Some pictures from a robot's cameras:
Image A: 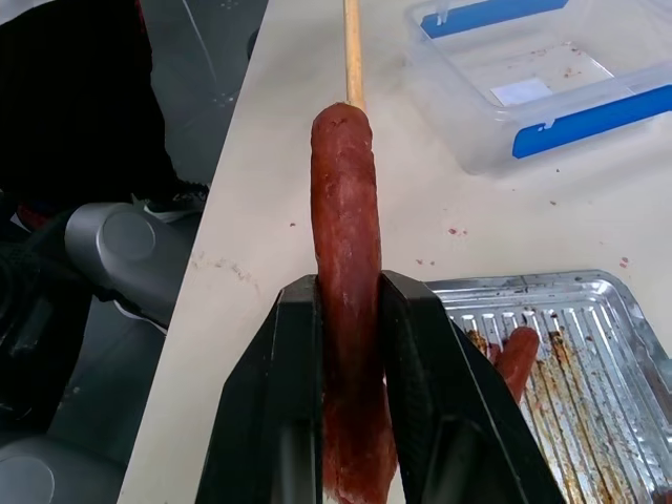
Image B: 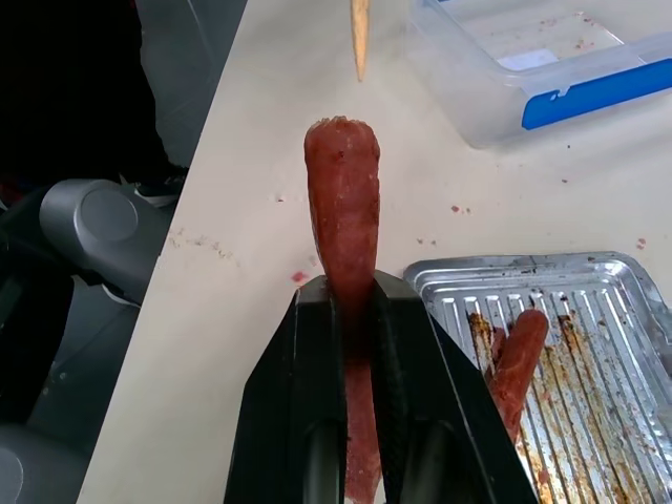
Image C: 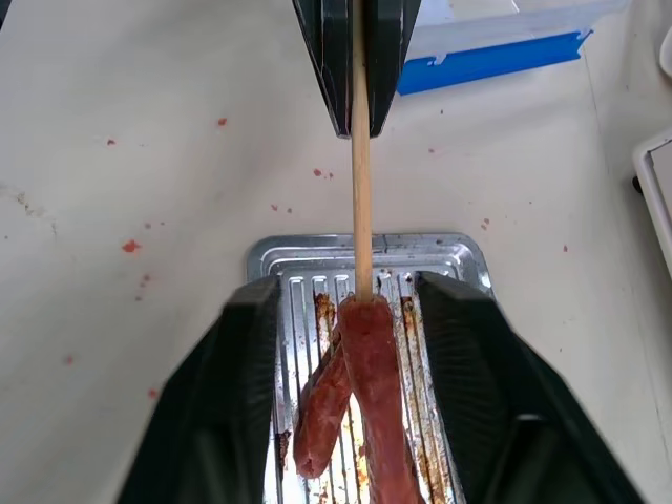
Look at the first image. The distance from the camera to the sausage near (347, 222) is 8.8 centimetres.
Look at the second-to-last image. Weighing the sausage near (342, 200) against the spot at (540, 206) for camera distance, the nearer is the sausage near (342, 200).
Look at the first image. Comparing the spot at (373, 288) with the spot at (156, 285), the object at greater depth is the spot at (156, 285).
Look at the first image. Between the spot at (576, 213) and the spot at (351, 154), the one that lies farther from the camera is the spot at (576, 213).
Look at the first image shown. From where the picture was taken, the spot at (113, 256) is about 40.5 centimetres away.
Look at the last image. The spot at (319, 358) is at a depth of 21.4 centimetres.
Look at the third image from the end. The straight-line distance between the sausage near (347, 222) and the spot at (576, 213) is 27.8 centimetres.
